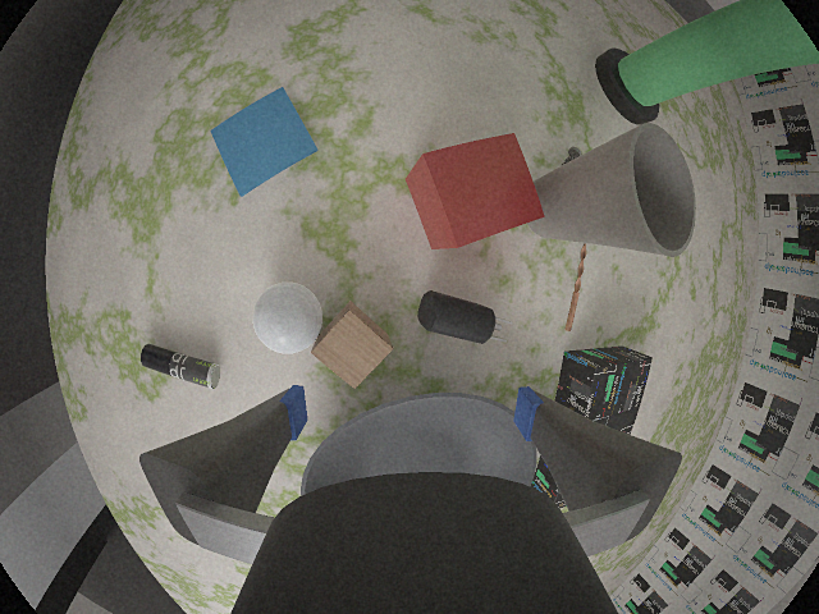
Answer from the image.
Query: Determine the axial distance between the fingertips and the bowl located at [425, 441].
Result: 0.069 m
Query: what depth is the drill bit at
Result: 0.222 m
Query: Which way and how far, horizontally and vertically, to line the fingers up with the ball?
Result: 0.065 m left and 0.042 m up
